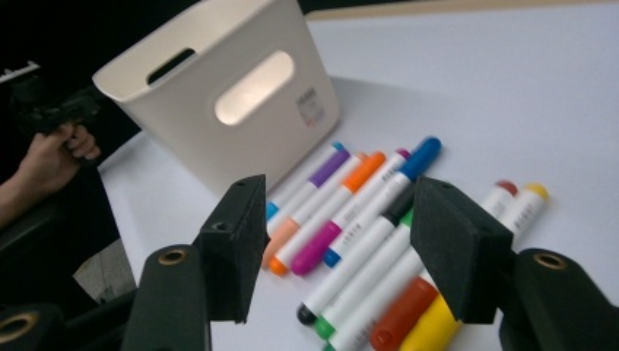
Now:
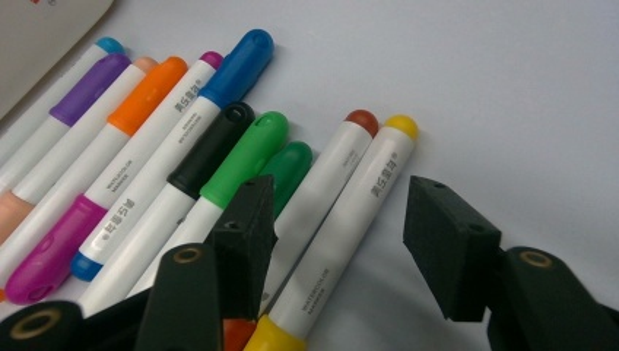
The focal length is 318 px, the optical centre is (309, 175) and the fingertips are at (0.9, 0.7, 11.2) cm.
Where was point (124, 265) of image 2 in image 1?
[351, 260]
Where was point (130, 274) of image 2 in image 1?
[355, 265]
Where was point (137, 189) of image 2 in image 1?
[362, 219]
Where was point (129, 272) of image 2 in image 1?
[354, 264]
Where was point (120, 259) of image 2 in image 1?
[349, 256]
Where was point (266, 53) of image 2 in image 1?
[437, 149]
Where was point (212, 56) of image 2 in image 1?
[402, 150]
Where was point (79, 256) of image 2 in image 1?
[329, 253]
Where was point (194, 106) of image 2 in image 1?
[393, 177]
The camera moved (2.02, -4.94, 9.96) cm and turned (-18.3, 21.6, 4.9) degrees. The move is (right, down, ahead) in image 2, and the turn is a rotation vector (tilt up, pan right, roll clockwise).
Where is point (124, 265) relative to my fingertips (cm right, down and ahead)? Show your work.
In image 1: (351, 260)
Lens distortion: small
Corrected for the turn = (351, 260) rotated by (18.3, -21.6, -4.9) degrees = (232, 157)
Parallax in x = 232 − 124 = 108 px
Pixels from centre = 232 − 309 = -77 px
Depth = (focal length × move right − pixels from centre × move ahead) ÷ parallax = (318 × 2.02 − (-77) × 9.96) ÷ 108 = (642.36 − (-766.92)) ÷ 108 = 1409.28 ÷ 108 = 13.0 cm
Right of the camera = (x − centre x) × depth ÷ focal length = (124 − 309) × 13.0 ÷ 318 = -7.6 cm
Down from the camera = (y − centre y) × depth ÷ focal length = (265 − 175) × 13.0 ÷ 318 = 3.7 cm
Offset = (right, down, depth) − fingertips = (-7.6, 3.7, 13.0) − (0.9, 0.7, 11.2) = (-8.5, 3.0, 1.8) cm
Between the fingers? no
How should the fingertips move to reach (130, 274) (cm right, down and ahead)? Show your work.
In image 1: (355, 265)
Lens distortion: small
Corrected for the turn = (355, 265) rotated by (18.3, -21.6, -4.9) degrees = (236, 162)
Parallax in y = 162 − 274 = -112 px
Pixels from centre = 162 − 175 = -13 px
Depth = (focal length × move down − pixels from centre × move ahead) ÷ parallax = (318 × (-4.94) − (-13) × 9.96) ÷ (-112) = (-1570.92 − (-129.48)) ÷ (-112) = -1441.44 ÷ (-112) = 12.9 cm
Right of the camera = (x − centre x) × depth ÷ focal length = (130 − 309) × 12.9 ÷ 318 = -7.3 cm
Down from the camera = (y − centre y) × depth ÷ focal length = (274 − 175) × 12.9 ÷ 318 = 4.0 cm
Offset = (right, down, depth) − fingertips = (-7.3, 4.0, 12.9) − (0.9, 0.7, 11.2) = (-8.2, 3.3, 1.7) cm
Between the fingers? no
